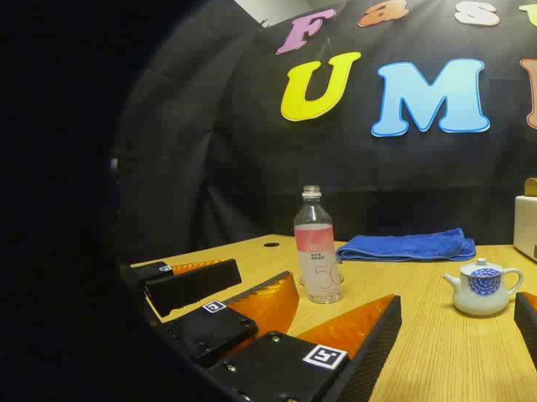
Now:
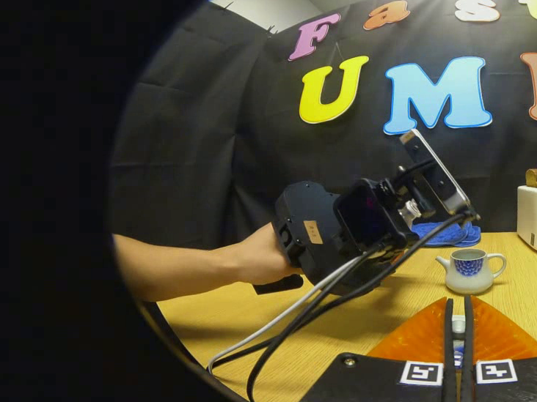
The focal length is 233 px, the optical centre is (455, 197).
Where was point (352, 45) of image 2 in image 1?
[344, 41]
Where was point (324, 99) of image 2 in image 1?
[309, 96]
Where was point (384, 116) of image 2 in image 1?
[373, 117]
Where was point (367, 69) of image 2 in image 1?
[358, 66]
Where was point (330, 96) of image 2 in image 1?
[316, 92]
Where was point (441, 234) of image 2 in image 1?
[434, 247]
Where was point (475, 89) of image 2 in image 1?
[473, 93]
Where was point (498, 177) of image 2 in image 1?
[492, 186]
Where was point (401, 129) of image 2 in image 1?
[391, 131]
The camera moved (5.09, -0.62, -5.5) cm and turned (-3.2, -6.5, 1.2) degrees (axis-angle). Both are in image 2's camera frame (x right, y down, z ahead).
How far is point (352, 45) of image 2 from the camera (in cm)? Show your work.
Same point in image 1: (344, 41)
Lens distortion: too large to triangulate
Depth ≈ 69.0 cm
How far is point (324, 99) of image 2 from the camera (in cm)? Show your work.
Same point in image 1: (309, 96)
Lens distortion: too large to triangulate
Depth ≈ 68.2 cm
